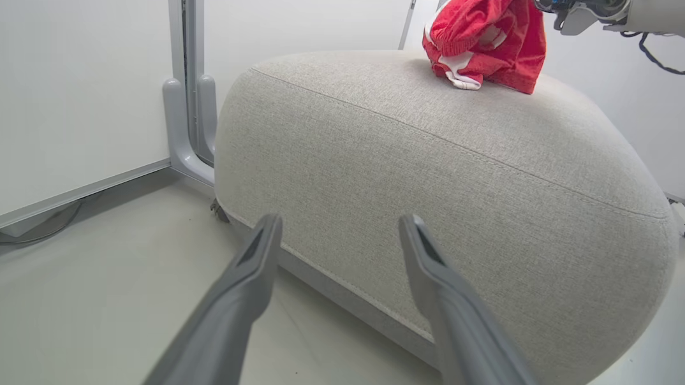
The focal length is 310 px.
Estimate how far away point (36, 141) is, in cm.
43.1
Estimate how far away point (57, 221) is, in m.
0.535
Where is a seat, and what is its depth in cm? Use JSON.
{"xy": [441, 173], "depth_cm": 29.4}
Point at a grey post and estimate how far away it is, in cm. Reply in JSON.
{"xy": [189, 95], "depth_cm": 63.3}
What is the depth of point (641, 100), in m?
1.050
